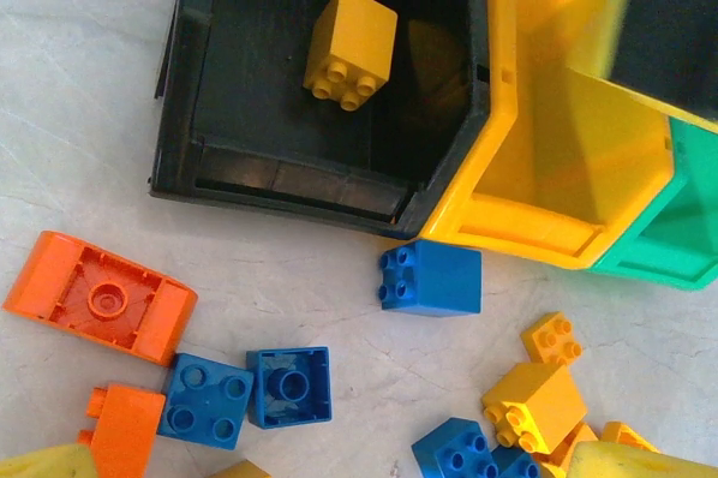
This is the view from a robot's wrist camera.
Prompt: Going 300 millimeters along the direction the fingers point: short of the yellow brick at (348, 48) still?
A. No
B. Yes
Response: A

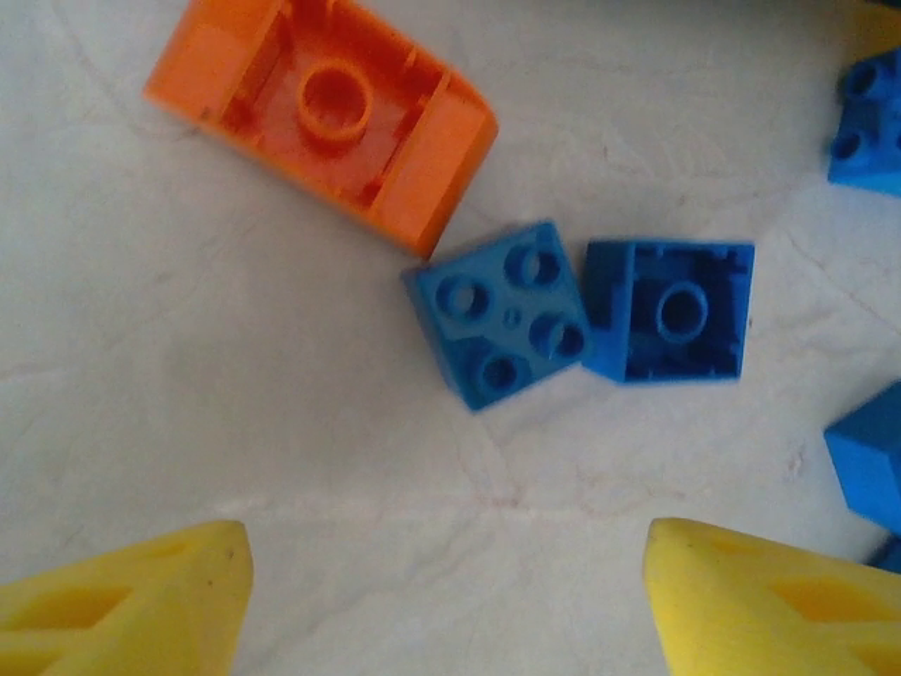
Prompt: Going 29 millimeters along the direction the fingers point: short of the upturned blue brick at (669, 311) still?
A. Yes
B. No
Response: A

